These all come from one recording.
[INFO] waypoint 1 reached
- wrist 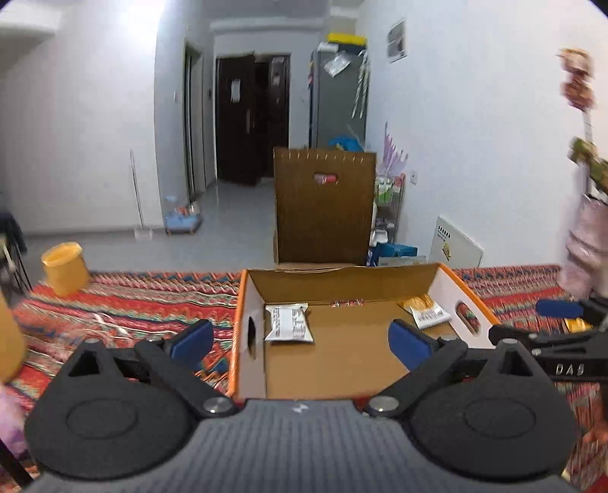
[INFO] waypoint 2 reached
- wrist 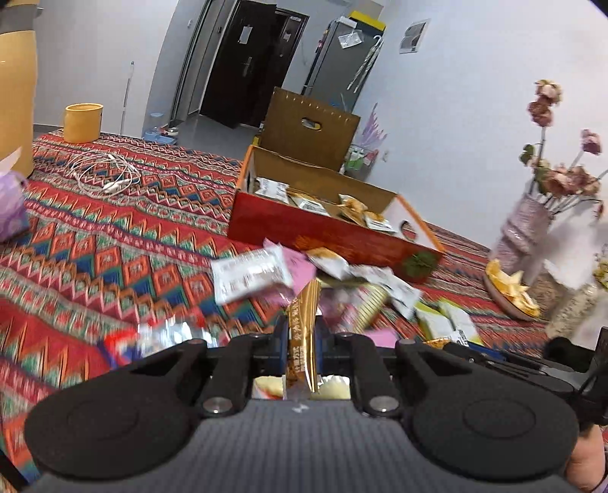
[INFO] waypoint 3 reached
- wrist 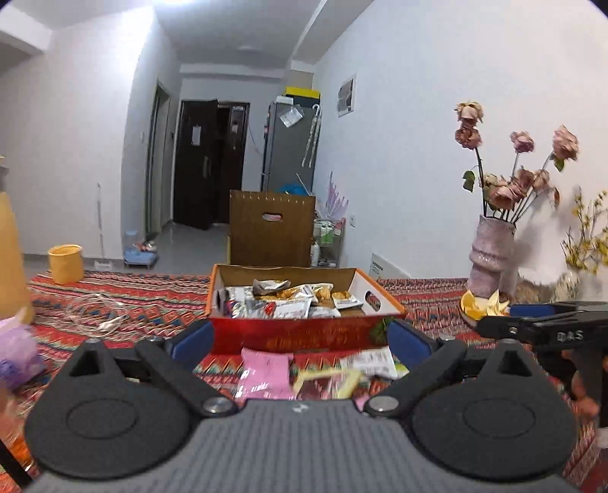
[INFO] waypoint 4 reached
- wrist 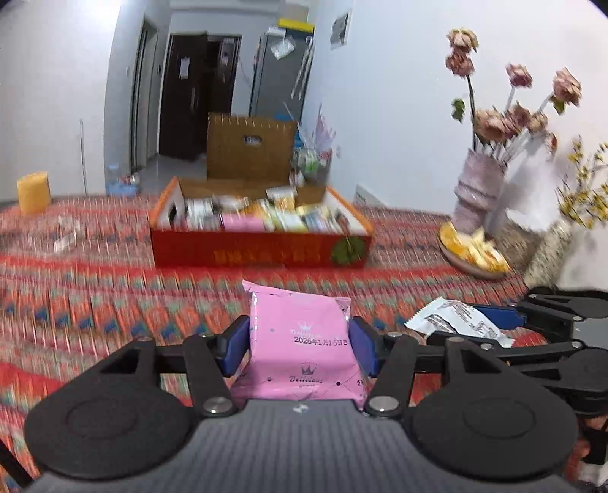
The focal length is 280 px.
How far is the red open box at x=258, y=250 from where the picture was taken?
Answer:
The red open box at x=258, y=250 sits 39.8 cm from the camera.
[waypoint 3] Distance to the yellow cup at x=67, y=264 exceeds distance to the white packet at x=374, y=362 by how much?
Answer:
Along the optical axis, the yellow cup at x=67, y=264 is offset behind the white packet at x=374, y=362 by 11.0 cm.
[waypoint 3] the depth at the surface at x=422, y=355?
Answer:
The surface at x=422, y=355 has a depth from the camera of 10.4 cm.
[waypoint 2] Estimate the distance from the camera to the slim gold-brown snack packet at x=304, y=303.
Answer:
The slim gold-brown snack packet at x=304, y=303 is at a depth of 13.4 cm.
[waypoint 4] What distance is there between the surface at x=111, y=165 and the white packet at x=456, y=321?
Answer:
The real-world distance between the surface at x=111, y=165 and the white packet at x=456, y=321 is approximately 312.1 cm.
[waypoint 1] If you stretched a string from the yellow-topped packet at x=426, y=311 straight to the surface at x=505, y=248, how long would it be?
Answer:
The Euclidean distance from the yellow-topped packet at x=426, y=311 to the surface at x=505, y=248 measures 77.7 cm.
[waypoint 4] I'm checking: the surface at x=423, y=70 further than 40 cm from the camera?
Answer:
yes
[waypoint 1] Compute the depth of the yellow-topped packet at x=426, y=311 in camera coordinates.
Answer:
The estimated depth of the yellow-topped packet at x=426, y=311 from the camera is 42.0 cm.
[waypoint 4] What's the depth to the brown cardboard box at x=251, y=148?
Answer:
The distance from the camera to the brown cardboard box at x=251, y=148 comes out to 117.8 cm.
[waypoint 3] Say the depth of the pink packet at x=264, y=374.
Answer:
The distance between the lens and the pink packet at x=264, y=374 is 35.6 cm.
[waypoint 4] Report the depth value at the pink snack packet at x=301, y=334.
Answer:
The distance from the camera to the pink snack packet at x=301, y=334 is 14.2 cm.
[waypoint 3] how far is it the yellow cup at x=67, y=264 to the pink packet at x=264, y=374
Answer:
The direct distance between the yellow cup at x=67, y=264 and the pink packet at x=264, y=374 works out to 55.7 cm.
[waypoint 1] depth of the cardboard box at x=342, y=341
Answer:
The cardboard box at x=342, y=341 appears at a camera distance of 38.2 cm.
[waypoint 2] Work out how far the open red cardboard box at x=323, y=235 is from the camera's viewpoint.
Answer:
The open red cardboard box at x=323, y=235 appears at a camera distance of 37.2 cm.
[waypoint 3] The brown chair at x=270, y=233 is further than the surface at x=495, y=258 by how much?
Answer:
The additional distance from the camera to the brown chair at x=270, y=233, beyond the surface at x=495, y=258, is 61.2 cm.
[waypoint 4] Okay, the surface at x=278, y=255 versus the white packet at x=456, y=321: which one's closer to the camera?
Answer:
Weighing the surface at x=278, y=255 against the white packet at x=456, y=321 for camera distance, the nearer is the white packet at x=456, y=321.
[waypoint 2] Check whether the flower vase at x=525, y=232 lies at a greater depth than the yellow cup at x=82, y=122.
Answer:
yes
